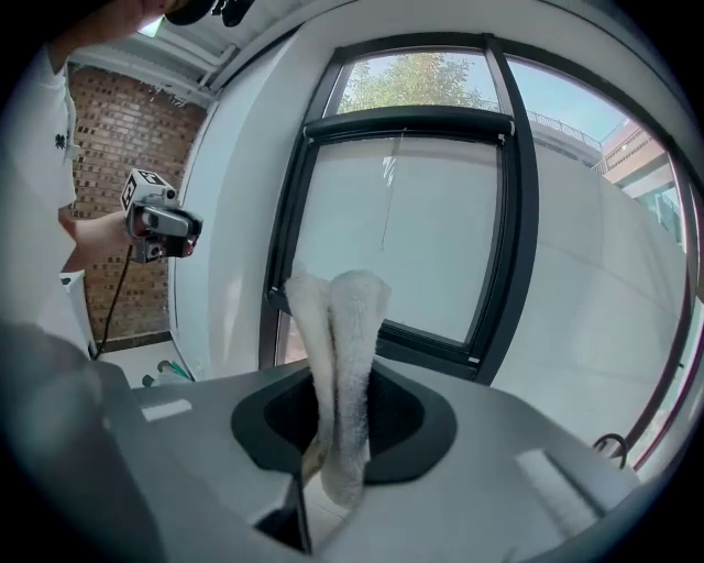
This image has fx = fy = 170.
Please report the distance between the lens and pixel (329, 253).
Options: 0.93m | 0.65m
0.65m

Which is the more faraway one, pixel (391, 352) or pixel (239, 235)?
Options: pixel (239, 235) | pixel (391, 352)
pixel (239, 235)

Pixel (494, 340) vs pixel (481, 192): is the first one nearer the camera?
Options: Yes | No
Yes

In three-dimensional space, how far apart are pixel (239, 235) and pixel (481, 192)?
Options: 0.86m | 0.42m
0.86m

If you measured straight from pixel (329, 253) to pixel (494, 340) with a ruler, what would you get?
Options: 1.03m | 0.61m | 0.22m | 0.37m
0.61m

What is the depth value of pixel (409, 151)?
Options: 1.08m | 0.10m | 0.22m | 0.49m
0.49m

